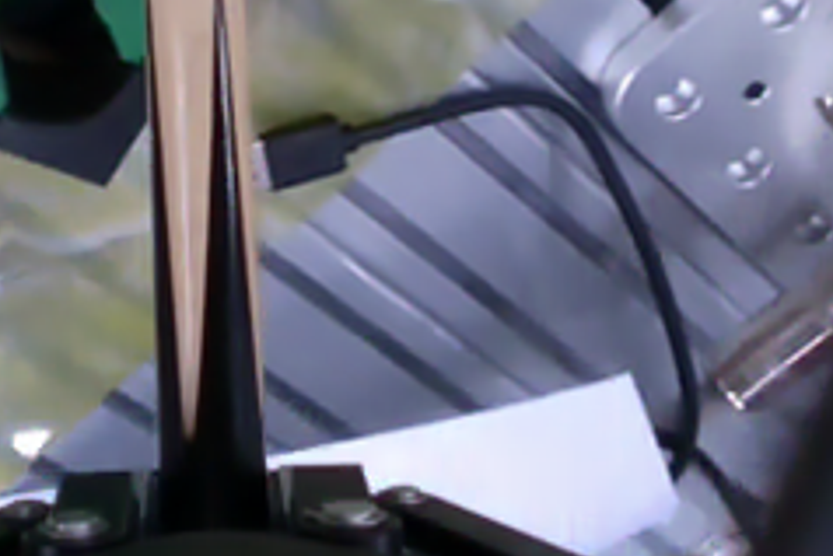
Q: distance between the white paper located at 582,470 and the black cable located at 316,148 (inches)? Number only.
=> 5.4
